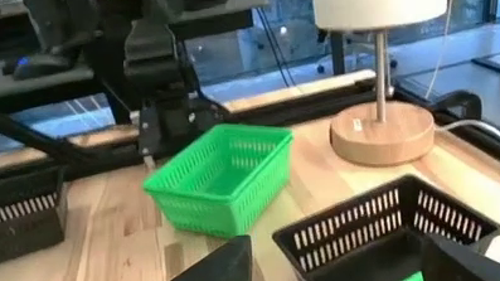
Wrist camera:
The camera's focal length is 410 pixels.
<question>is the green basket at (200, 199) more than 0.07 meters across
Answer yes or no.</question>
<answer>yes</answer>
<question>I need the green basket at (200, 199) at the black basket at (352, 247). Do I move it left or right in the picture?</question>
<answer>right</answer>
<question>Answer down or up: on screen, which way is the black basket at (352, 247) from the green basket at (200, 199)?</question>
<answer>down</answer>
